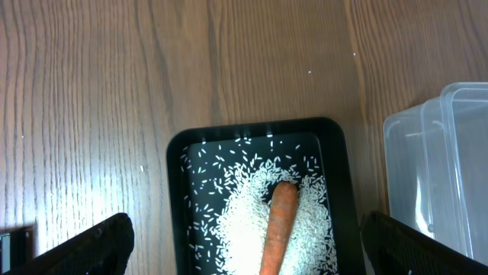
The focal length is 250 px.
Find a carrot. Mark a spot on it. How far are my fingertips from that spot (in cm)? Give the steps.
Where the fingertips would meet: pixel (243, 225), depth: about 9.5 cm
Carrot: pixel (285, 194), depth: about 26.4 cm
Forward = object depth - fingertip depth = 26.4 - 9.5 = 16.9 cm
Right of the fingertips: about 4.3 cm
Down from the fingertips: about 2.6 cm
Distance = sqrt(forward^2 + right^2 + down^2) = sqrt(16.9^2 + 4.3^2 + 2.6^2) = 17.6 cm
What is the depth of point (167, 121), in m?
0.278
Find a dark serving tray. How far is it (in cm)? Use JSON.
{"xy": [316, 133], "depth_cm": 29.9}
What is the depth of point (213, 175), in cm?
27.6
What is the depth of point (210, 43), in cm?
29.9
